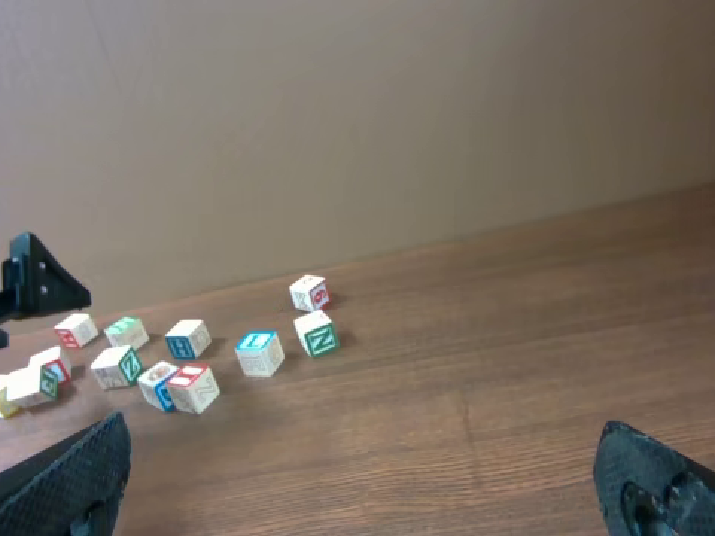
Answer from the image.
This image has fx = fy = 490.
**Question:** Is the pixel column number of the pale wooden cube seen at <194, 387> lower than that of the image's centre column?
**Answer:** yes

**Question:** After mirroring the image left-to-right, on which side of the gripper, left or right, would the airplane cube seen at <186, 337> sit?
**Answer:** right

